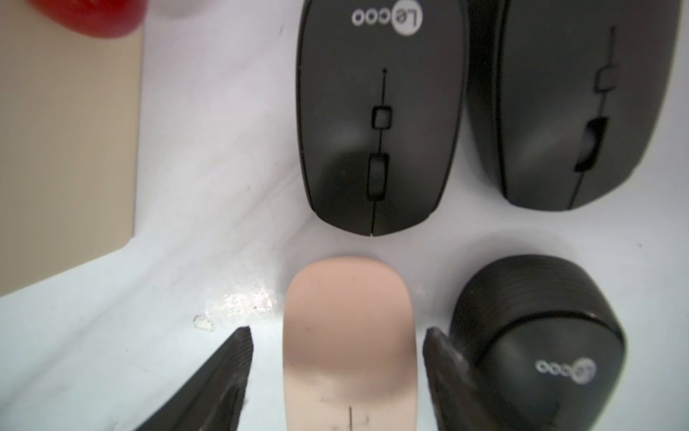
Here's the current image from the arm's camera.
how much up/down does the arm need to go, in the gripper's own frame, to face the square button near (608, 74) straight on
A) 8.9 centimetres up
B) 8.9 centimetres down
Answer: A
how much up/down does the arm need to go, in the gripper's own frame, to face the black mouse near (381, 65) straight on
A) 9.1 centimetres up
B) 9.1 centimetres down
Answer: A
Give the horizontal offset in the image from the fingertips to the black mouse near (381, 65).
Answer: 1.3 centimetres right
What's the range from the camera to the black mouse near (381, 65)?
A) 34.2 centimetres
B) 16.1 centimetres
C) 7.6 centimetres
Answer: C
How far forward until the jaws are level with the square button near (608, 74)?
Answer: 2.1 centimetres
Looking at the gripper, is the square button near (608, 74) off to its left or its right?
A) left
B) right
Answer: B
